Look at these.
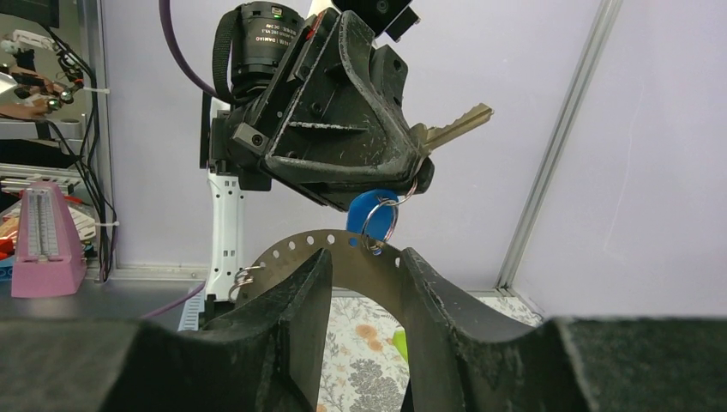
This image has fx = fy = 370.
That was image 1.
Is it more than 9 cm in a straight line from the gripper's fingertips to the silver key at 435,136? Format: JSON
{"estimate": false}
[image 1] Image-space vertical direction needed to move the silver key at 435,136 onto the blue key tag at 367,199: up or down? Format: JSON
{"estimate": "down"}
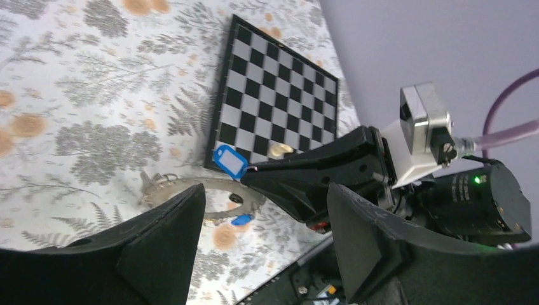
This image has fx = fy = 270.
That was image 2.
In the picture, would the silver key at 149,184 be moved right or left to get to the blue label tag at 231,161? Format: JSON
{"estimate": "right"}
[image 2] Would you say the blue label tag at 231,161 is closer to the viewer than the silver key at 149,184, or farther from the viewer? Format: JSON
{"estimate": "closer"}
